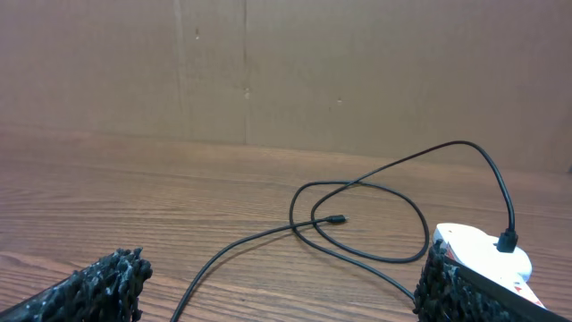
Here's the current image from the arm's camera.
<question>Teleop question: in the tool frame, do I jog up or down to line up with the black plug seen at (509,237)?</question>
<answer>down</answer>
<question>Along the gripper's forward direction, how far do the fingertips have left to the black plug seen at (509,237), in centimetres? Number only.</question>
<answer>14.8</answer>
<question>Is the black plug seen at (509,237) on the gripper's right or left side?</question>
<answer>right</answer>
